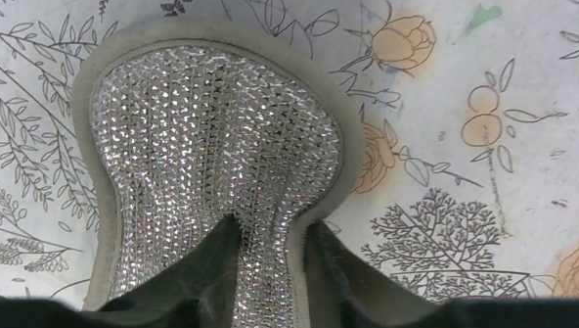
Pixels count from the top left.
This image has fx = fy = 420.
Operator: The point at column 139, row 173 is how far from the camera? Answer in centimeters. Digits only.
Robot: 14.5
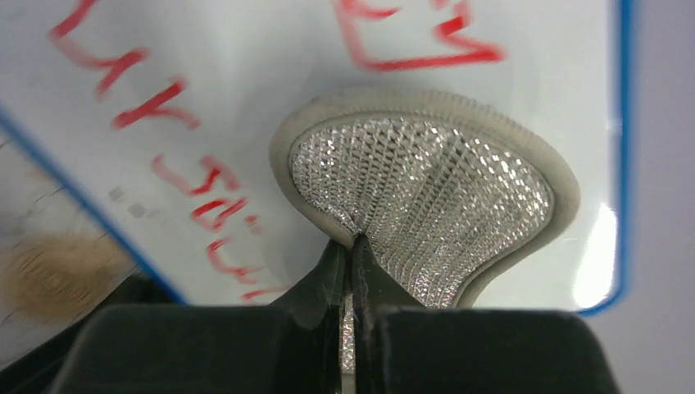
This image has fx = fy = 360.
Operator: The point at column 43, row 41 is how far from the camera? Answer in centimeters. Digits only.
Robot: 14.2
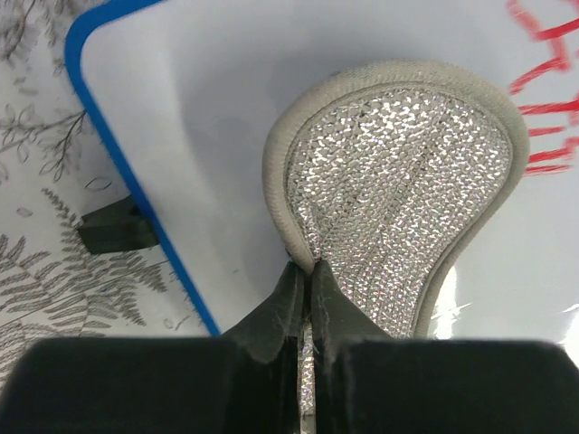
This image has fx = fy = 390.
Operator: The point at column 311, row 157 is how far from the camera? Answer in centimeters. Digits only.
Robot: 12.1
